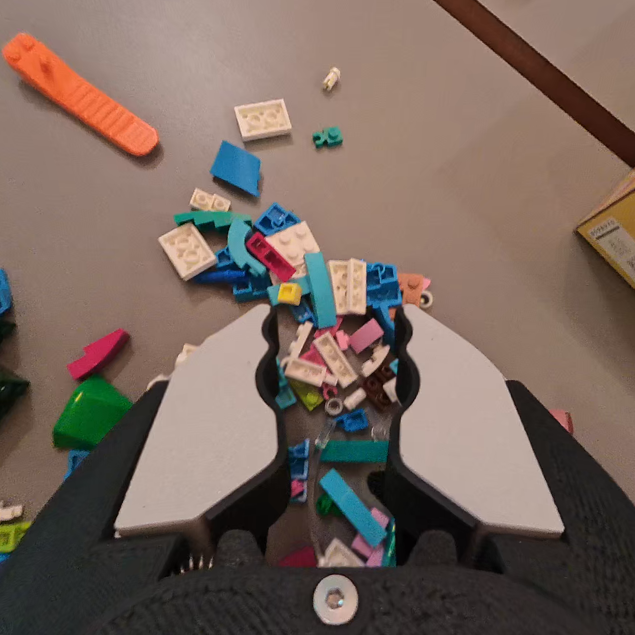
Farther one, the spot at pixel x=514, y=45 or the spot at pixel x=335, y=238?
spot at pixel x=514, y=45

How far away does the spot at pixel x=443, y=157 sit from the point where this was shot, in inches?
7.8

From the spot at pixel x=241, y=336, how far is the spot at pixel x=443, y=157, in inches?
6.0

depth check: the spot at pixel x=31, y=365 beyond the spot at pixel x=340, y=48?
no

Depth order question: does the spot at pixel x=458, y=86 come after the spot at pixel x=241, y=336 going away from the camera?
yes

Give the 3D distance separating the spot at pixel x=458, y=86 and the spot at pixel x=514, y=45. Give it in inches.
1.8

